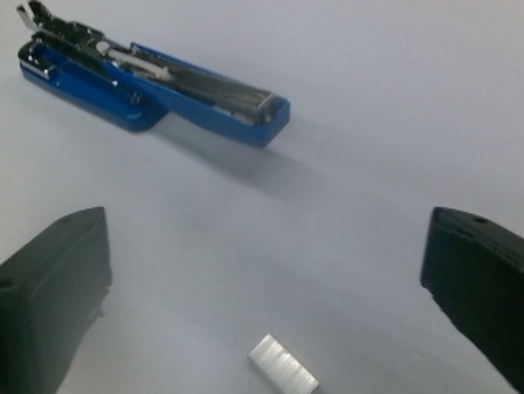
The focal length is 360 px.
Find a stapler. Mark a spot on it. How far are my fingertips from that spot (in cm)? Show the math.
Where the fingertips would meet: pixel (261, 219), depth ≈ 11.2 cm
Stapler: pixel (126, 81), depth ≈ 20.5 cm
Forward = object depth − fingertip depth = 20.5 − 11.2 = 9.3 cm
Right of the fingertips ≈ -6.9 cm
Down from the fingertips ≈ -7.3 cm
Total distance = √(forward² + right² + down²) = √(9.3² + (-6.9)² + (-7.3)²) = 13.7 cm
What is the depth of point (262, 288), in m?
0.15
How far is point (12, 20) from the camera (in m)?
0.32
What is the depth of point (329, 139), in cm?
19.4
